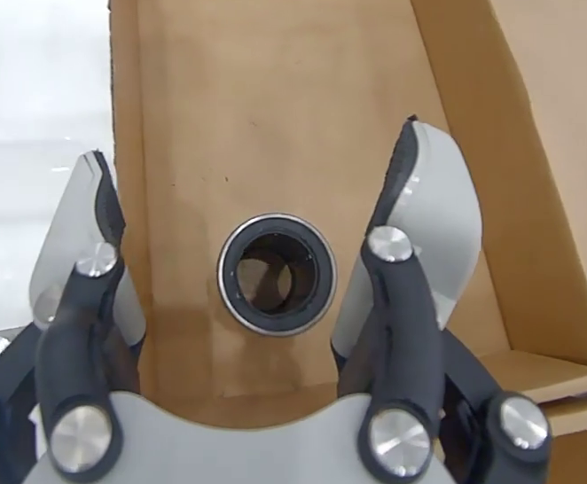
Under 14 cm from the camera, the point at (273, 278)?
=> No.
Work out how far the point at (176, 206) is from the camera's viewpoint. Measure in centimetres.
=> 25.0
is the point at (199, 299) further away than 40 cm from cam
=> No.
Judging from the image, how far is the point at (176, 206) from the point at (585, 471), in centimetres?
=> 24.9
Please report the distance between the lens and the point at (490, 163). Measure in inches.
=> 9.9
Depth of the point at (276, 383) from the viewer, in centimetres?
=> 24.7
